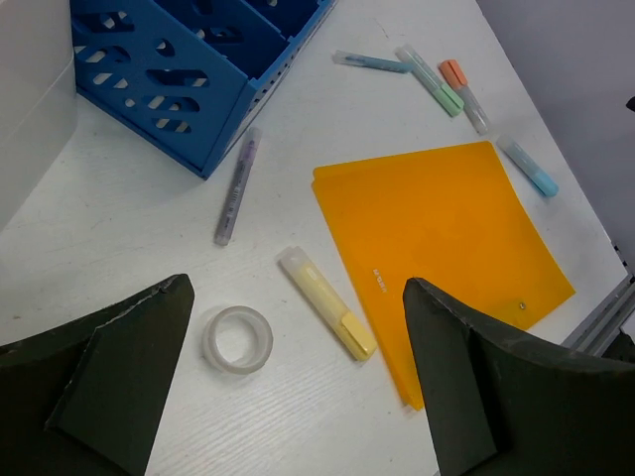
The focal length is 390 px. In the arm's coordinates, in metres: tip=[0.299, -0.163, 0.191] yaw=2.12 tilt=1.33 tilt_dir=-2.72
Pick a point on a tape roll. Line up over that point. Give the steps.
Tape roll: at (238, 339)
Going straight down, the gripper lands at: (194, 346)
Offset right in the picture ≈ 0.033 m
Offset up in the picture ≈ 0.008 m
Picture right, in the arm's axes = (cos(yaw), sin(yaw)) = (cos(2.12), sin(2.12)) = (-0.522, 0.853)
Picture up, in the arm's axes = (-sin(yaw), cos(yaw)) = (-0.853, -0.522)
Move = offset right × picture right + offset up × picture up = 0.033 × (-0.522, 0.853) + 0.008 × (-0.853, -0.522) = (-0.024, 0.024) m
Goal = tip + move = (0.299, -0.163) + (-0.024, 0.024) = (0.275, -0.139) m
Distance to move = √((-0.024)² + 0.024²) = 0.034 m
Already lined up (within 0.02 m)? 0.034 ≥ 0.02, so no
